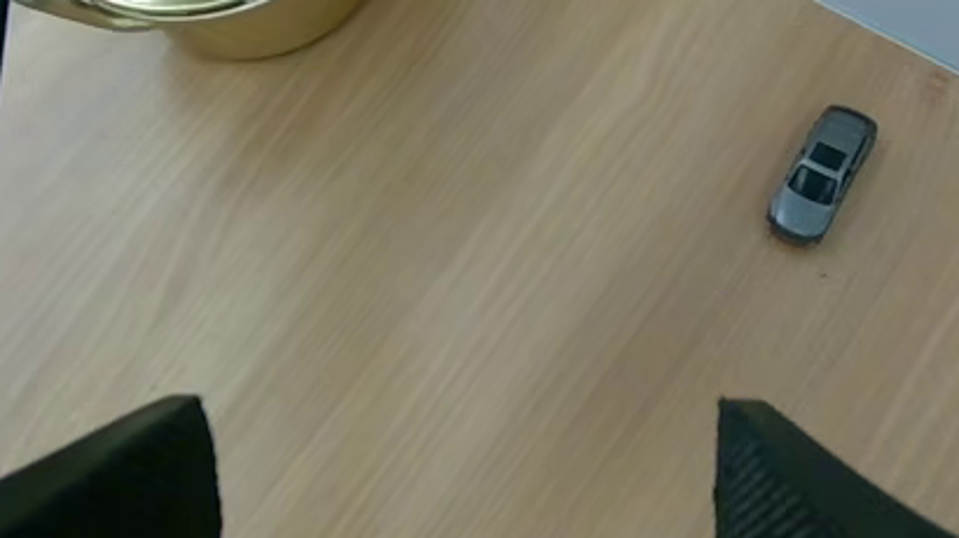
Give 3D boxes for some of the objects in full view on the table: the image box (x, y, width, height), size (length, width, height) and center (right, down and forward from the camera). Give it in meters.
- gray toy car: [767, 105, 110, 141]; [0.064, 0.026, 0.021]; [0.148, -0.039, 0.383] m

